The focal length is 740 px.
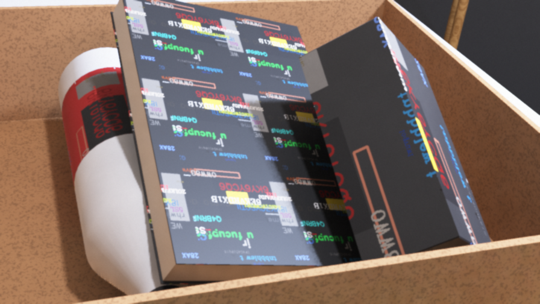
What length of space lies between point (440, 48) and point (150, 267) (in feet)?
1.195

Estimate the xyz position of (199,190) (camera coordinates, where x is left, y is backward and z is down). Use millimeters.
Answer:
(47, -493, 26)

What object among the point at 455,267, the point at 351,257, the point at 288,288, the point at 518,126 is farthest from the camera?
the point at 518,126

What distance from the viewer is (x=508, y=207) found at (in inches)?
24.36

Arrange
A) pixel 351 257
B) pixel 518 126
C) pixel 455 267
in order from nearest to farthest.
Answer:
pixel 455 267 < pixel 351 257 < pixel 518 126

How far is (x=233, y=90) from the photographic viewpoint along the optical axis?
1.878ft

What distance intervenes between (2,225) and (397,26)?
43.4cm

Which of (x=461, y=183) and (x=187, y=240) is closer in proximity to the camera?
(x=187, y=240)

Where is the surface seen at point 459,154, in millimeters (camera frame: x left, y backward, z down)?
(-175, -683, 2)

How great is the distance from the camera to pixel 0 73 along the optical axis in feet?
2.309

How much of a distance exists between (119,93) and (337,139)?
20.5cm

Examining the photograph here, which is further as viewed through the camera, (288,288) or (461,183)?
(461,183)

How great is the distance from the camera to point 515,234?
24.15 inches

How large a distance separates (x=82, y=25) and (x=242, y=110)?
22.9 cm

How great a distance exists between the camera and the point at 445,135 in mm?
577

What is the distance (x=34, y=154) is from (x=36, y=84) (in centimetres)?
7.6

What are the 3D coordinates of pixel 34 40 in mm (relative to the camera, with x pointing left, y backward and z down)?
(222, -696, -105)

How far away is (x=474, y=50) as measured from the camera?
8.475 ft

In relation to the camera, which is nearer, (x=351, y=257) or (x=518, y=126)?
(x=351, y=257)

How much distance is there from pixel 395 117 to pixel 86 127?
24.9cm

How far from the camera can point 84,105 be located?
61.8 centimetres

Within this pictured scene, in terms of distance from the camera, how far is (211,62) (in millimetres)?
580

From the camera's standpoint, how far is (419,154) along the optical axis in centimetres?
49.0
